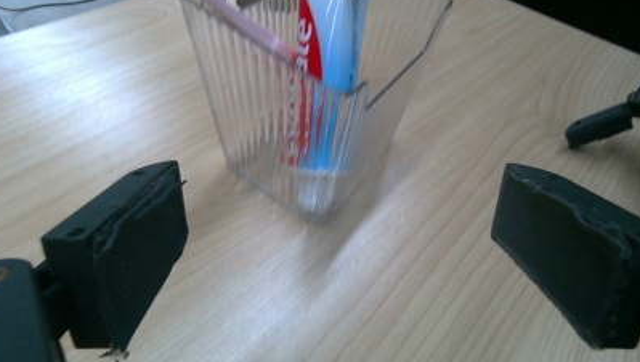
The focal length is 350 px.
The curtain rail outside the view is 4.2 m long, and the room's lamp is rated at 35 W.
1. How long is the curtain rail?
4.2 m long
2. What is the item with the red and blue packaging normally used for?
It is normally used for cleaning teeth.
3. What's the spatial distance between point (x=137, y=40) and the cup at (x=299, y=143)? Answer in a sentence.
I get 23.7 cm.
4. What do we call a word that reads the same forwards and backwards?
A word that reads the same in both directions is called a palindrome.
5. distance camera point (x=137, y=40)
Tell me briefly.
31.5 cm.
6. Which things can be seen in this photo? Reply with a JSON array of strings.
["clear ribbed cup", "red, white and blue toothpaste tube", "slim pink stick-like item", "wood-grain table", "black gripper fingers", "dark cable"]
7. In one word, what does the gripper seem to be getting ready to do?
Grasping
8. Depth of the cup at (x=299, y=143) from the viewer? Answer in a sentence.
The camera is 17.4 cm from the cup at (x=299, y=143).
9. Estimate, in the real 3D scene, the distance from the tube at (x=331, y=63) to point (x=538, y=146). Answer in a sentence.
It comes to 19.8 cm.
